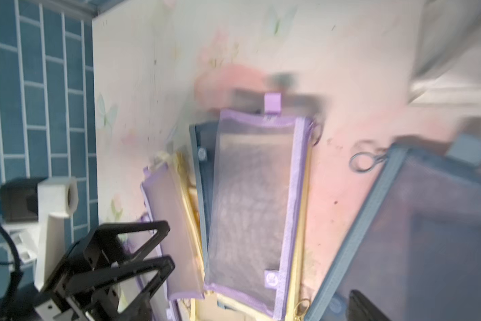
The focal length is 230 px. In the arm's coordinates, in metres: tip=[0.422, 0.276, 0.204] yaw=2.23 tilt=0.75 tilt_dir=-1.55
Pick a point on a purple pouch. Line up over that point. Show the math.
Purple pouch: at (252, 207)
Spot straight below the gripper: (348, 213)
Gap right in the picture ≈ -0.108 m
Gap up in the picture ≈ -0.004 m
Picture right, in the arm's axes = (cos(yaw), sin(yaw)) = (cos(2.23), sin(2.23)) = (-0.612, 0.790)
Picture up, in the arm's axes = (-sin(yaw), cos(yaw)) = (-0.790, -0.612)
Move = gap right · picture right + gap up · picture up = -0.108 · (-0.612, 0.790) + (-0.004) · (-0.790, -0.612) = (0.069, -0.083) m
New position = tip + move = (0.422, 0.276) + (0.069, -0.083) = (0.491, 0.193) m
Length of the move = √(0.069² + (-0.083)²) = 0.108 m
Already lined up (within 0.02 m)? 0.108 ≥ 0.02, so no
